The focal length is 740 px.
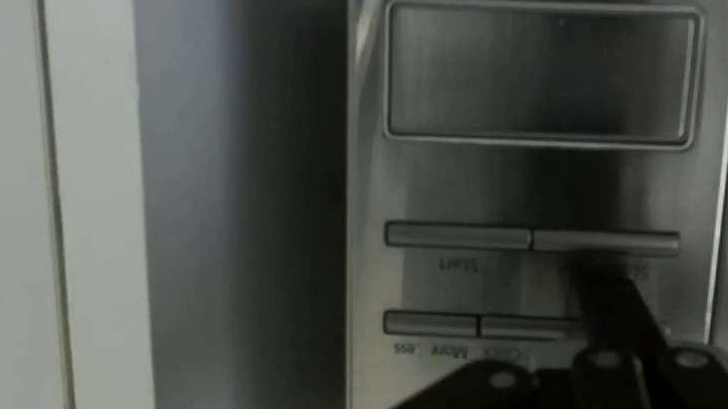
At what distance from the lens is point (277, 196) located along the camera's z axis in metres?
0.245

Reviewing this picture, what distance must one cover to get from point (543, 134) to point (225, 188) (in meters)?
0.090

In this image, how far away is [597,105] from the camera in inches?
6.23

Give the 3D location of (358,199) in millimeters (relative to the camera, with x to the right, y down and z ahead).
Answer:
(-1, -1, 171)

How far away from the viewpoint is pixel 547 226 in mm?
164

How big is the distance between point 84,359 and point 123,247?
2.8 centimetres

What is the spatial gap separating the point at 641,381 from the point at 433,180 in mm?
69

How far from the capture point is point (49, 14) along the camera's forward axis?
164mm

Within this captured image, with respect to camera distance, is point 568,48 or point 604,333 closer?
point 604,333

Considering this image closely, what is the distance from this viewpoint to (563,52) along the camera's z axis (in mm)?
158

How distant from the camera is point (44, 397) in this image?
6.99 inches

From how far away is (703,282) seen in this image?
0.159 metres

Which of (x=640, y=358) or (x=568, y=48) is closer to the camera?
(x=640, y=358)

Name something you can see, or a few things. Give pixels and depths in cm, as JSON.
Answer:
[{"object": "button marked Start", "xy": [457, 235], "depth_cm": 16.7}, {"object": "niche side wall", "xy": [233, 182], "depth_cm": 21.2}]

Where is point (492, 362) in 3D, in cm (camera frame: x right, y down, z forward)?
(2.1, 2.6, 11.9)

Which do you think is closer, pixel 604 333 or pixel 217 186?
pixel 604 333

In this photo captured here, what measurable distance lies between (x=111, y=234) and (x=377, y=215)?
5.7cm

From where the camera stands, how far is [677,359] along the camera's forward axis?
0.120 meters
